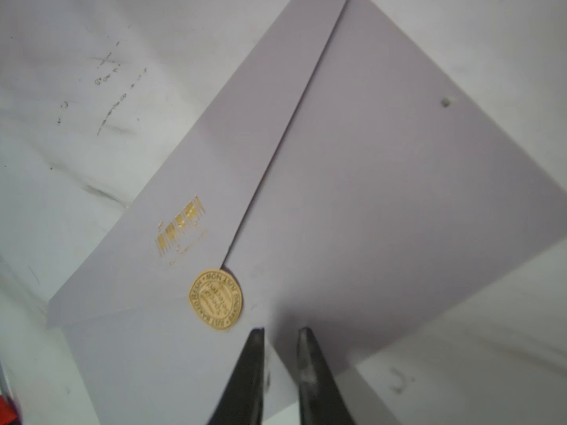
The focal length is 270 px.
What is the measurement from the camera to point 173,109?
0.409ft

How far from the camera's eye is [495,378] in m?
0.08

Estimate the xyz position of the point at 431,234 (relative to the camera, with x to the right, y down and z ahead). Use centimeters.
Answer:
(4.6, 0.6, 8.3)

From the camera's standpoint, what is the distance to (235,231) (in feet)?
0.36

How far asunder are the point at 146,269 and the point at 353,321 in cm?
10.0

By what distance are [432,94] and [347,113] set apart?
0.086ft

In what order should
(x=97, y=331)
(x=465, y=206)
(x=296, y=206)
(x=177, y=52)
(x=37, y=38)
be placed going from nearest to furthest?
(x=465, y=206), (x=296, y=206), (x=177, y=52), (x=97, y=331), (x=37, y=38)

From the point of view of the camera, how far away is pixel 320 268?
97 millimetres

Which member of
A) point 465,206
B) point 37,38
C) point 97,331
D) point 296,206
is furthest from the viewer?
point 37,38

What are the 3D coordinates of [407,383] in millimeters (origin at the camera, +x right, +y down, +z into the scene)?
(39, 50, 88)

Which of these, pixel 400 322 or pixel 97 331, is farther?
pixel 97 331

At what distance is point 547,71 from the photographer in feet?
0.23

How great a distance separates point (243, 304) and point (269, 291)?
0.53 inches

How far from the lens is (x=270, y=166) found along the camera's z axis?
10.4 centimetres

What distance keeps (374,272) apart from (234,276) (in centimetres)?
5.6

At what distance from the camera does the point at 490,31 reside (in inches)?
2.97

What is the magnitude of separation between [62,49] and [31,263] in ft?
0.44

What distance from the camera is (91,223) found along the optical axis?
15.2 cm

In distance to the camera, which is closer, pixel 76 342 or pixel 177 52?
pixel 177 52

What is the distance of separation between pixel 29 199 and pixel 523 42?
10.54 inches

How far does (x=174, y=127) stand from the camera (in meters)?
0.12

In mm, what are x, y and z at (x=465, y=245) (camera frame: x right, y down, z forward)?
(54, 9, 80)

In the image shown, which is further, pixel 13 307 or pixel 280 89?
pixel 13 307
